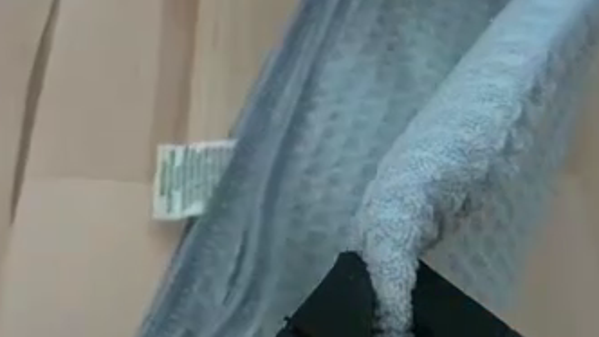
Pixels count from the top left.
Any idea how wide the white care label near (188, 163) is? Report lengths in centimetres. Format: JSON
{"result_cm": 1.8}
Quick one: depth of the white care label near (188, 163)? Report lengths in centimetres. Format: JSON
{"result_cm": 17.2}
